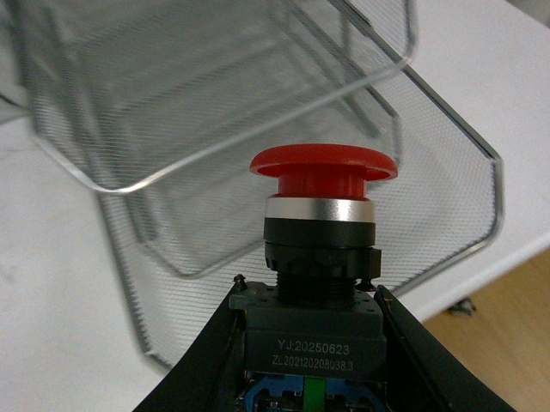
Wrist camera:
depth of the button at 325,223 approximately 80 mm
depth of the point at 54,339 approximately 334 mm
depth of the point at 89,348 approximately 326 mm
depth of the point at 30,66 approximately 245 mm
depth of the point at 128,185 approximately 216 mm
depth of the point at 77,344 approximately 329 mm
